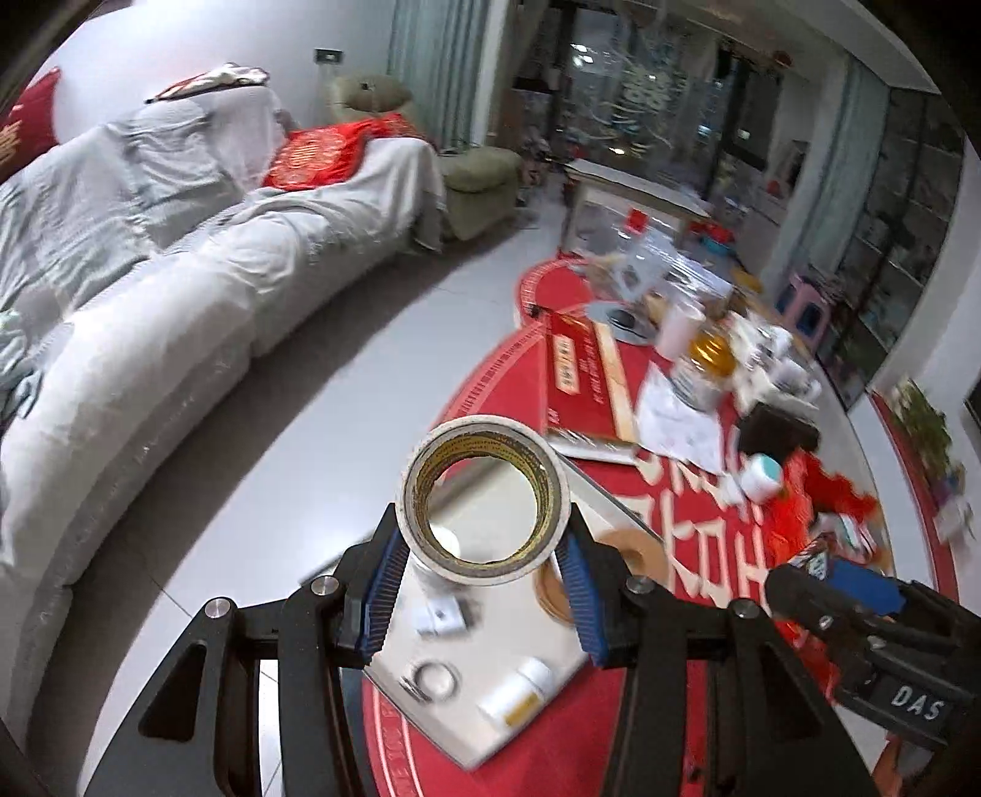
- Test: the white tape roll at x=478, y=435 width greater than 9.9 cm?
A) Yes B) No
- B
- Tell me which of the small white bottle at x=512, y=704 and the white tape roll at x=478, y=435 sits nearer to the lens.
A) the white tape roll B) the small white bottle
- A
- What's the length of the vector from the white tape roll at x=478, y=435 to the small white bottle at x=512, y=704?
A) 10.4 cm B) 15.7 cm C) 36.1 cm D) 23.8 cm
- D
